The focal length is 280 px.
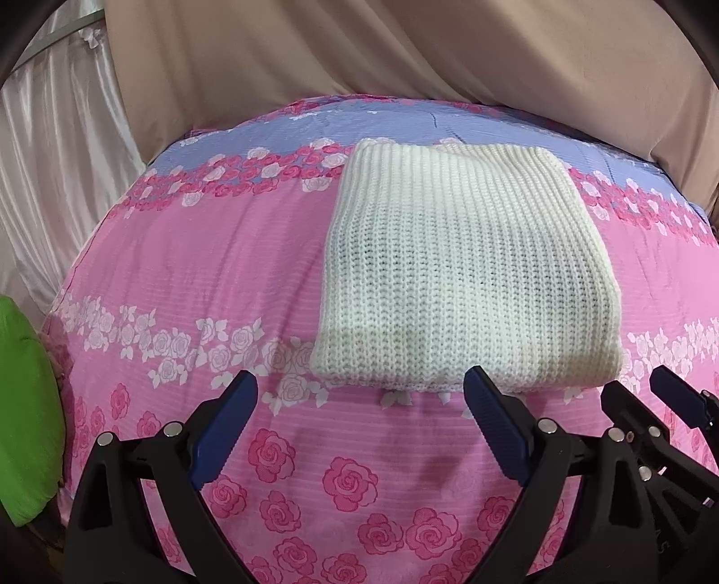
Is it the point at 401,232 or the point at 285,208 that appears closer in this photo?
the point at 401,232

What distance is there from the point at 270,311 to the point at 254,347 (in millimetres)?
34

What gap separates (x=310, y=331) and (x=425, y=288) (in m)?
0.10

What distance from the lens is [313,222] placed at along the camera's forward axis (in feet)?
0.91

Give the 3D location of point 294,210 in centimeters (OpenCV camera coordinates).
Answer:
(-7.1, -9.1, 29.1)

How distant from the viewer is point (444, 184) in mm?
199

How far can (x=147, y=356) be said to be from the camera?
0.679 feet

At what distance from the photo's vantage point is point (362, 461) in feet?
0.52

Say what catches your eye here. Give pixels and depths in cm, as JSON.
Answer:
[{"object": "folded white knitted sweater", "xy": [468, 265], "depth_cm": 16.4}, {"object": "pink rose-print bedsheet", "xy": [216, 270], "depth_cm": 25.4}]

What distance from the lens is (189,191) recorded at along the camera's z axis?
0.35 meters

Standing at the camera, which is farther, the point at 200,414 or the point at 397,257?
the point at 397,257

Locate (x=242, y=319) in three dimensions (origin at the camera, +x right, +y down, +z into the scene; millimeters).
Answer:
(-99, 22, 221)

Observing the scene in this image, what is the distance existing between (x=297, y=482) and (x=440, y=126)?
19.69 inches

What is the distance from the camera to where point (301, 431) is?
172mm

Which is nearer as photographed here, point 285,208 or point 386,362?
point 386,362

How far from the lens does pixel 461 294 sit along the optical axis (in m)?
0.16

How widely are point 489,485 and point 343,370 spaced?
133 millimetres

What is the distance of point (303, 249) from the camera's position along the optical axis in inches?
10.17
